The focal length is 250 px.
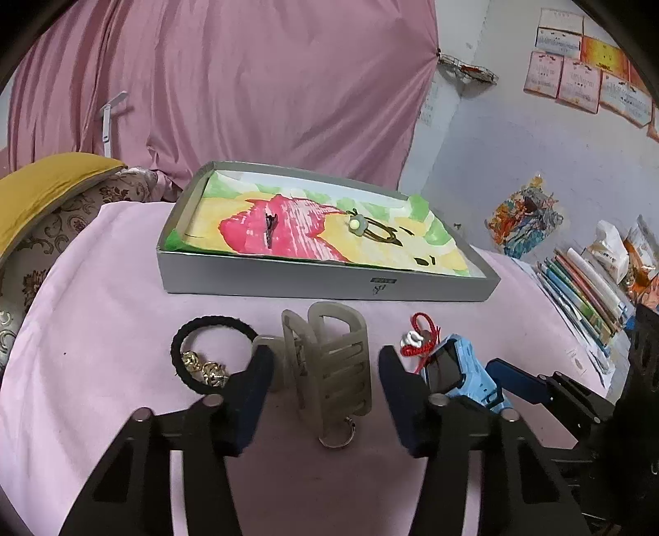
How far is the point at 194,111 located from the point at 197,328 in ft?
3.759

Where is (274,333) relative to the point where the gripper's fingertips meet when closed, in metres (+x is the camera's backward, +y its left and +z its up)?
(-0.030, 0.033, 0.005)

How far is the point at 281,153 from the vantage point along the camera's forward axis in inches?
41.14

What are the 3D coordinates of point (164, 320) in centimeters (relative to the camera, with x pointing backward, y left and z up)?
(-14.0, 10.5, -2.1)

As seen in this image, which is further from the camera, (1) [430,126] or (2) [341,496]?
(1) [430,126]

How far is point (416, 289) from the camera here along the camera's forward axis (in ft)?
0.701

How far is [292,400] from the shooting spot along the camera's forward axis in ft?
0.425

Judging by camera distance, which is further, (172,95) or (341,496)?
(172,95)

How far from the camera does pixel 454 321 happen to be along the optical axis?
0.743ft

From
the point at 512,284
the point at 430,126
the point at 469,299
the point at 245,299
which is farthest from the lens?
the point at 430,126

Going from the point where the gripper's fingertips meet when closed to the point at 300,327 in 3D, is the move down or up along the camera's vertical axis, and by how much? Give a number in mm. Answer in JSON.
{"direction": "up", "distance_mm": 18}

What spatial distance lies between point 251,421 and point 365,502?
79 millimetres

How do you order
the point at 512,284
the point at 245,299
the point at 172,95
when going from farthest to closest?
1. the point at 172,95
2. the point at 512,284
3. the point at 245,299

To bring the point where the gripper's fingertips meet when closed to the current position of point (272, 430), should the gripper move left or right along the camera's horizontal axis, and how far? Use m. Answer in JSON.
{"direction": "left", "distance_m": 0.027}

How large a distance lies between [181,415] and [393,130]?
4.361ft

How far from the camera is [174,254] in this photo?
0.135m

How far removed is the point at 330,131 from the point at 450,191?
68.1 cm

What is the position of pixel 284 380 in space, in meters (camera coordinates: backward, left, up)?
(-0.130, 0.023, -0.050)

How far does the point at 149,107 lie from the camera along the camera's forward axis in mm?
704

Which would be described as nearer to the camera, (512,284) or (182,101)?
(512,284)

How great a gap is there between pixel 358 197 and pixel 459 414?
0.383 m

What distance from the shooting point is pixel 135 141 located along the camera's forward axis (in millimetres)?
777

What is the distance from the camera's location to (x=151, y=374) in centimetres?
11.2

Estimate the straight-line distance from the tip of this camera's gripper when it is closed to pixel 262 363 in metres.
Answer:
0.041

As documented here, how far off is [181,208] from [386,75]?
1.184m

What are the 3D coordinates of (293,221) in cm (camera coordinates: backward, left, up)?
(-27.8, 3.7, 7.5)

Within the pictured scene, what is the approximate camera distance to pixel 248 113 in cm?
87.9
